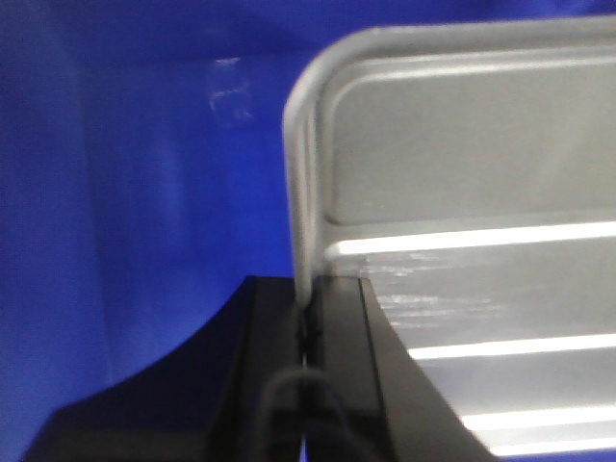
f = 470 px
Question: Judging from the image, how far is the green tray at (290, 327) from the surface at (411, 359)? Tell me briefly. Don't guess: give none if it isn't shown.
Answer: none

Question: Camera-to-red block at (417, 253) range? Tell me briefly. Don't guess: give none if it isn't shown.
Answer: none

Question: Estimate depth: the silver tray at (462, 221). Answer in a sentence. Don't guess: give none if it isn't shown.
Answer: From where the picture was taken, the silver tray at (462, 221) is about 15.6 centimetres away.

